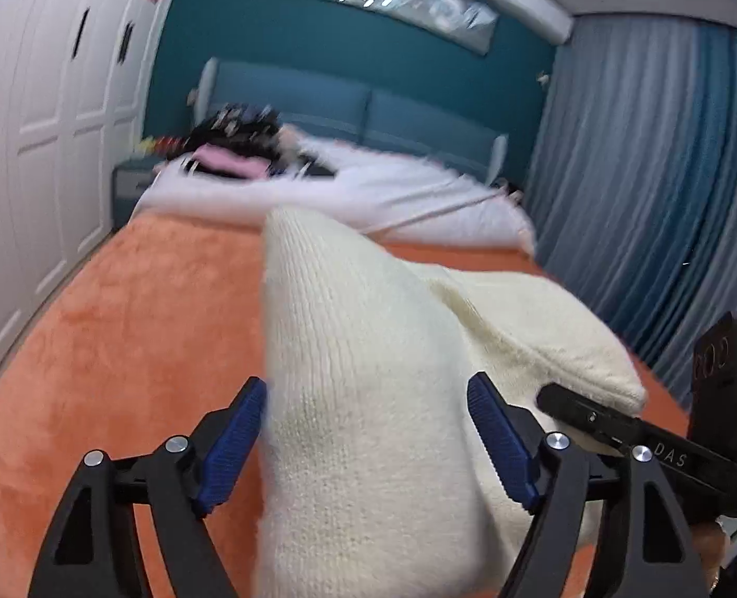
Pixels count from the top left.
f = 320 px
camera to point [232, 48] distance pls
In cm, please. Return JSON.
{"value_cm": 127.0}

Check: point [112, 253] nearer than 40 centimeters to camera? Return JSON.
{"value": false}

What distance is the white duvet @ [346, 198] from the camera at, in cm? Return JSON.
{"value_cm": 101.2}

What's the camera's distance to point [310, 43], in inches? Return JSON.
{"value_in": 53.9}

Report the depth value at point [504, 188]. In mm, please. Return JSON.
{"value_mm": 2053}

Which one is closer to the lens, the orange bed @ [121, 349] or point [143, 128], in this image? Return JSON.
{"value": "orange bed @ [121, 349]"}

